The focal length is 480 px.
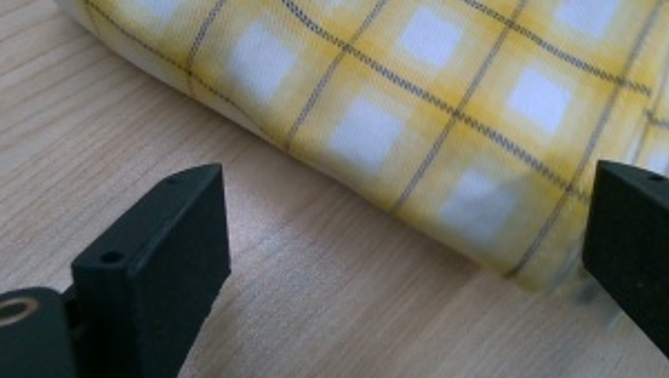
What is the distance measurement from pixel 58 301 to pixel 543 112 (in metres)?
0.104

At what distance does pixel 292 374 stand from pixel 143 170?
66mm

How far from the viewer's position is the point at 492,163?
116 millimetres

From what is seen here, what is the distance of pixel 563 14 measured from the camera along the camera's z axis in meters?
0.126

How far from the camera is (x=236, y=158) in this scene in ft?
0.455

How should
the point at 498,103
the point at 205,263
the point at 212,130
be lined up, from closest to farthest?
the point at 205,263
the point at 498,103
the point at 212,130

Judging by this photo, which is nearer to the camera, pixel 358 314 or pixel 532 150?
pixel 532 150

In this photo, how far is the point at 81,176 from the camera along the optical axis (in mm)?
129

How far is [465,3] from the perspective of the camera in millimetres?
124

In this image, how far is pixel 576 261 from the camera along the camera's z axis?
0.104m

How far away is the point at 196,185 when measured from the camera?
86mm

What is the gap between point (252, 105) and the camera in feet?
0.408

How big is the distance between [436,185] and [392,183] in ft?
0.036

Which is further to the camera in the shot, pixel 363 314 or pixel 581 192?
pixel 363 314

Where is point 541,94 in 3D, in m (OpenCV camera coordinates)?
(0.052, -0.024, 0.117)

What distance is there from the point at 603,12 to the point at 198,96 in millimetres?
114

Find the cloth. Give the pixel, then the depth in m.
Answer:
(418, 38), 0.120 m

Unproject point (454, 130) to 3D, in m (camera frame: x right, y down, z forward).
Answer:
(0.030, -0.015, 0.118)
